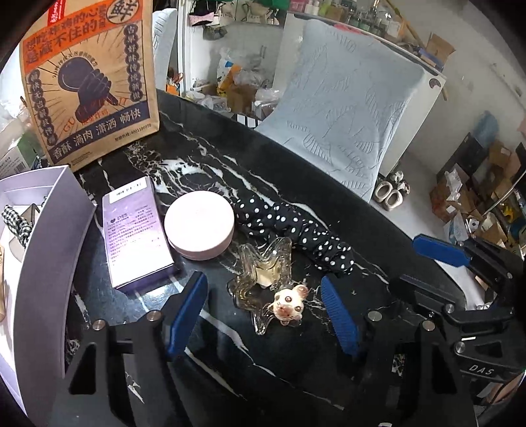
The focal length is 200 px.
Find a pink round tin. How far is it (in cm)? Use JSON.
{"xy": [199, 227], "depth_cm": 13.2}
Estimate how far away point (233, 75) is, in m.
1.475
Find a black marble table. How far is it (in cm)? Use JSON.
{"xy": [296, 348], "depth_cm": 11.6}
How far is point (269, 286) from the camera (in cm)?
12.1
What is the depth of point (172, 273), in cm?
13.2
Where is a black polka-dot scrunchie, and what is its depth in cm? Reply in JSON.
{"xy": [296, 230], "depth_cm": 13.9}
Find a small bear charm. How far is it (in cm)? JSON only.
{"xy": [289, 303], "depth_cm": 10.1}
